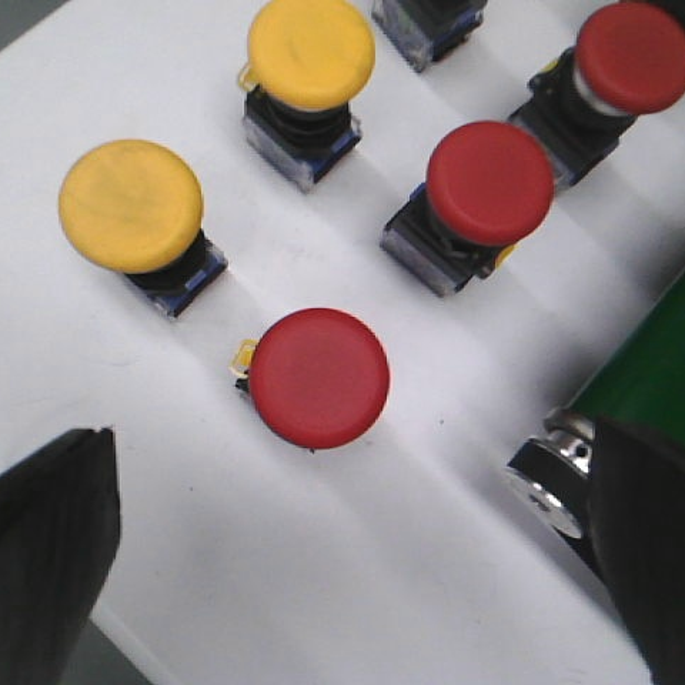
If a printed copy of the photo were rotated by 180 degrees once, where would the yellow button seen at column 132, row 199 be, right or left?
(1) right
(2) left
(1) right
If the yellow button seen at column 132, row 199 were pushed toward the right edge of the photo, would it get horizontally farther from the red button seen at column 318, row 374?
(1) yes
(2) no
(2) no
